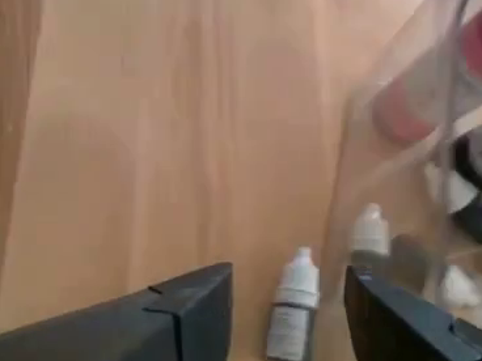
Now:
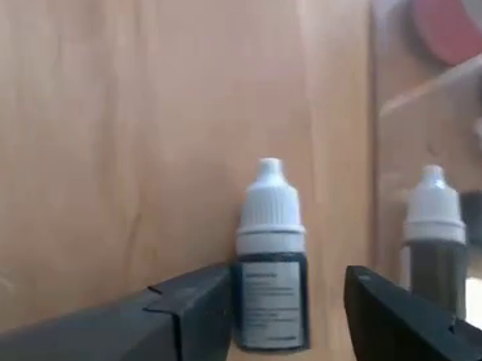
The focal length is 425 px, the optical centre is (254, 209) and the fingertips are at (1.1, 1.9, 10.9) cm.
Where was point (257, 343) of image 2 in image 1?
[274, 354]
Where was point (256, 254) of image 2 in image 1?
[284, 302]
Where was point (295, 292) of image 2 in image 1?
[304, 327]
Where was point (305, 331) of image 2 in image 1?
[307, 351]
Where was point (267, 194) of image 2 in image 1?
[299, 269]
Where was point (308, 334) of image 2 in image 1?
[309, 352]
